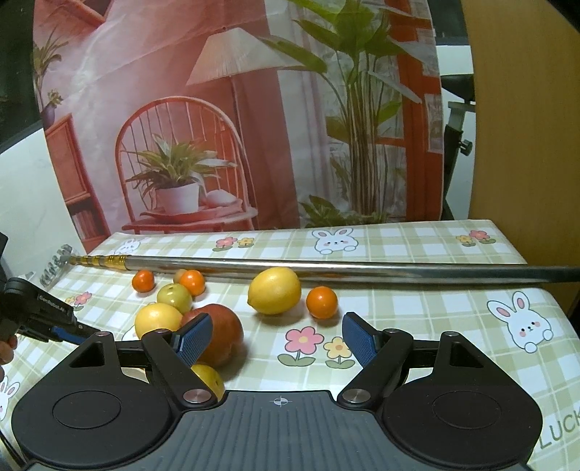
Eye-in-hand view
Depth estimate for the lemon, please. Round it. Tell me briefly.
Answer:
Maybe 12 inches.
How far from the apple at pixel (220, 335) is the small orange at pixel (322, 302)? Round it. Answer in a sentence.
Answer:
They're about 5 inches apart.
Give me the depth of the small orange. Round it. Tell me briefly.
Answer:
Roughly 12 inches.
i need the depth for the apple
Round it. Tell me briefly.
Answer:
Depth: 10 inches.
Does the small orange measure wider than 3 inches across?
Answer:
No
